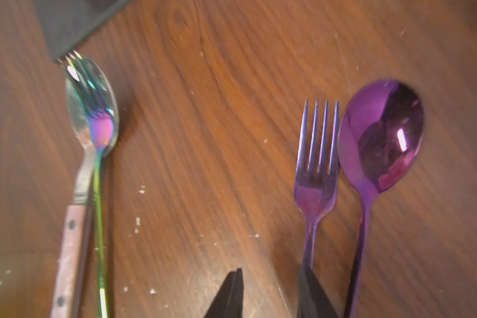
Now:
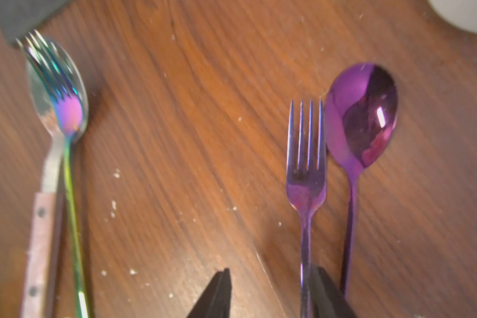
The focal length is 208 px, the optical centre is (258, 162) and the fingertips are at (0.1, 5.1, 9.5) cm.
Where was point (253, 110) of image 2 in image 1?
[280, 132]
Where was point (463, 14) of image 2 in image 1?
out of view
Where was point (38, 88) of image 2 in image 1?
[75, 104]
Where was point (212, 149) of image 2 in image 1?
[236, 171]
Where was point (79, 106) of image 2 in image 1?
[111, 121]
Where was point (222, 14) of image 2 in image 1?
[251, 30]
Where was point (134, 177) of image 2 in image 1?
[158, 195]
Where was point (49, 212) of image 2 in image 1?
[78, 224]
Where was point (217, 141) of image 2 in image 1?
[241, 163]
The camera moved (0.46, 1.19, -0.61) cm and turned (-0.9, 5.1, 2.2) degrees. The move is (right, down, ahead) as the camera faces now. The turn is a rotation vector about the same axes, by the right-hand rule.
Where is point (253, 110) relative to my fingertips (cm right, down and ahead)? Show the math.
Same point in image 1: (280, 132)
Lens distortion: small
Without the rotation = (280, 132) rotated by (0.9, -5.1, -2.2) degrees = (260, 128)
Disparity in y = 128 − 110 = 18 px
Pixels from centre = 128 − 162 = -34 px
Depth = (focal length × move down − pixels from centre × move ahead) / disparity = (208 × 1.19 − (-34) × (-0.61)) / 18 = (247.52 − 20.74) / 18 = 226.78 / 18 = 12.6 cm
Right of the camera ≈ -0.3 cm
Down from the camera ≈ -2.9 cm
From the fingertips = (right, down, depth) − fingertips = (-0.3, -2.9, 12.6) − (0.1, 5.1, 9.5) = (-0.4, -8.0, 3.1) cm
If I closed now, would that point be between the fingertips? no
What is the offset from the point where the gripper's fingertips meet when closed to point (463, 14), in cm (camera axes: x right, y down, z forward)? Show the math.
Same point in image 1: out of view, so can't triangulate
Estimated depth ≈ 11.4 cm
Right of the camera ≈ 11.3 cm
Down from the camera ≈ -7.6 cm
From the fingertips = (right, down, depth) − fingertips = (11.3, -7.6, 11.4) − (0.1, 5.1, 9.5) = (11.2, -12.7, 1.9) cm
If I closed now, would that point be between the fingertips? no
